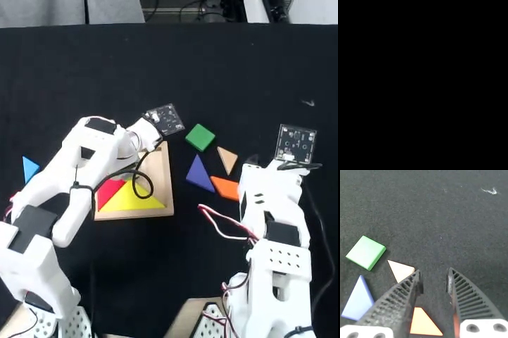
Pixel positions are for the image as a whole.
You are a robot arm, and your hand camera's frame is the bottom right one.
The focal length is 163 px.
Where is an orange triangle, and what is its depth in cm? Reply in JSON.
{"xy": [423, 322], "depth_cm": 17.4}
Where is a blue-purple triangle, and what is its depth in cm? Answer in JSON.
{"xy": [358, 298], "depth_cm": 18.1}
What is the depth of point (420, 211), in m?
0.242
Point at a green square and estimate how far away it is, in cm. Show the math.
Position in the image: (365, 252)
Opposite edges: (357, 264), (374, 241)
Apparent size = sqrt((374 - 357)^2 + (264 - 241)^2) = 29 px
Physical size: about 3.5 cm
Depth = focal length * physical size / apparent size = 163 * 3.5 / 29 = 19.7 cm
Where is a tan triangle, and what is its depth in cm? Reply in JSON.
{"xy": [401, 270], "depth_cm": 19.6}
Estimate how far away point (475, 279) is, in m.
0.195
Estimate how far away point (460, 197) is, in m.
0.251
